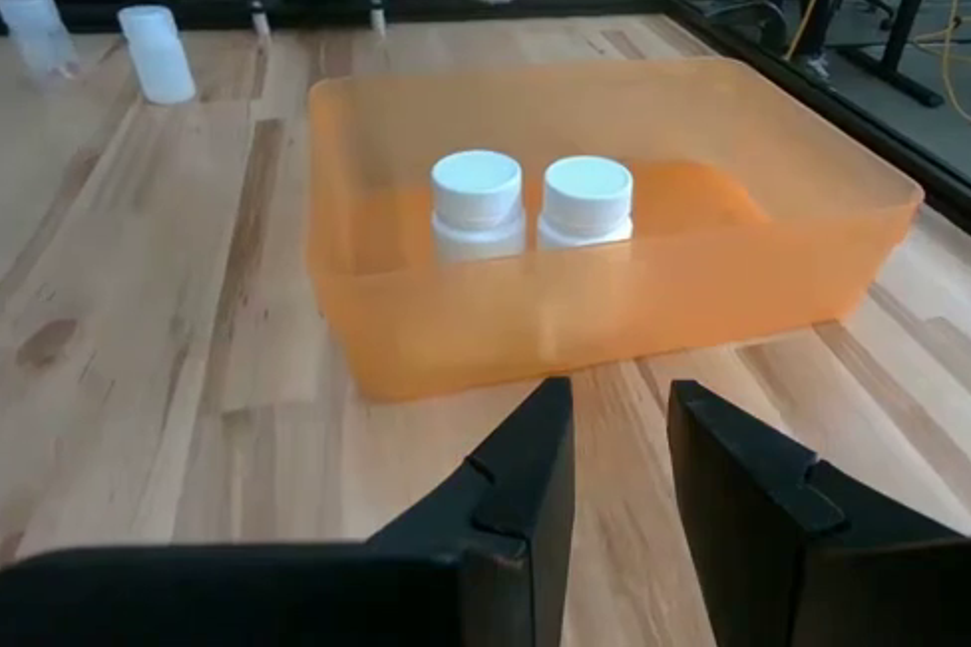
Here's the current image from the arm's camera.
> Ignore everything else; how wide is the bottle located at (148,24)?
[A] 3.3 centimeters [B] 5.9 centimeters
[A] 3.3 centimeters
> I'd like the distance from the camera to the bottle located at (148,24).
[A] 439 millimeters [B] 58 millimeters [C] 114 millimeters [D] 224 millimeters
[A] 439 millimeters
